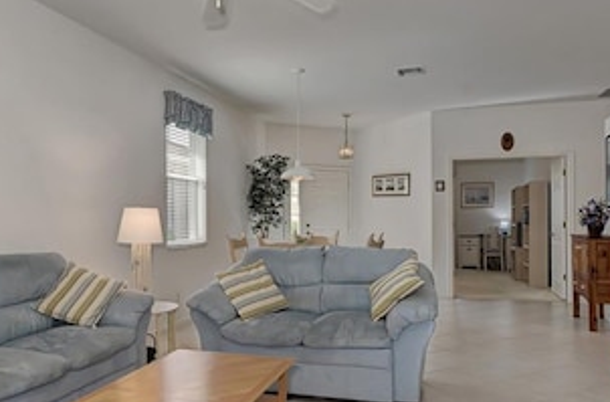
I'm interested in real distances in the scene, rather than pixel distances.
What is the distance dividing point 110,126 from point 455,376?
336cm

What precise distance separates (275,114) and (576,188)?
4.10m

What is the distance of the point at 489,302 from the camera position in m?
7.27

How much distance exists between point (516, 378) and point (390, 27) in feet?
8.91

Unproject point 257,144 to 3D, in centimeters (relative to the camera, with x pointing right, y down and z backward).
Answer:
(-69, -82, -819)

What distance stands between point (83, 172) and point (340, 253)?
82.4 inches

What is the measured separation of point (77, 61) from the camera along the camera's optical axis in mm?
4266

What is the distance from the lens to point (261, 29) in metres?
4.28

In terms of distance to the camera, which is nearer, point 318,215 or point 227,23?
point 227,23

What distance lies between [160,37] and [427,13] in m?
2.10

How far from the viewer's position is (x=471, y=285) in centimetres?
890

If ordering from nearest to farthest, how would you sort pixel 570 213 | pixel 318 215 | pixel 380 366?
pixel 380 366 → pixel 570 213 → pixel 318 215

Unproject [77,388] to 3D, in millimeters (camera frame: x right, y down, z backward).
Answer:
(-1196, 992, -2903)

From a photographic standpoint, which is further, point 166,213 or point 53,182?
point 166,213

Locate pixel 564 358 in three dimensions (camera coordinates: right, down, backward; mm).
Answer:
(2049, 1246, -4349)

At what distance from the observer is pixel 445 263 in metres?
7.71

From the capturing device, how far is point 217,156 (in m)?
6.82

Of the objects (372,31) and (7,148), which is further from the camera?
(372,31)

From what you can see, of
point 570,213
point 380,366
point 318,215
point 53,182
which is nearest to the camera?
point 380,366

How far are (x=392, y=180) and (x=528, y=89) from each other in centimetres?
246

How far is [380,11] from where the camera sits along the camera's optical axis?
3912mm

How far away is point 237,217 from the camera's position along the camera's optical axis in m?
7.45

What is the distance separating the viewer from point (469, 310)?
6.68m
